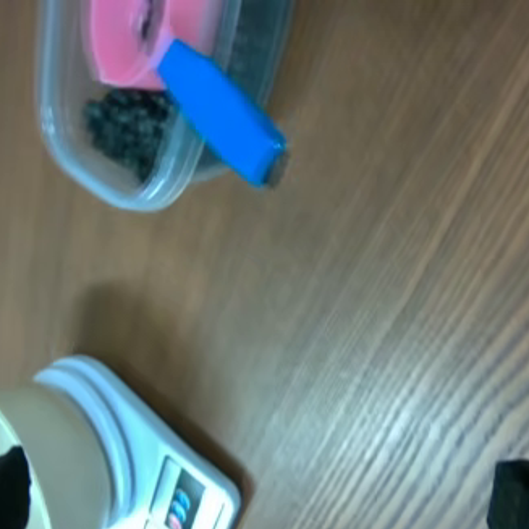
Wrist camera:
If an object at the centre and the bowl near (55, 471) were listed from right to left, would the bowl near (55, 471) be listed after or before the centre object? Answer: After
If the left and right halves of the photo were swapped, would the part of the tub near (65, 114) end up in the right half? Answer: Yes
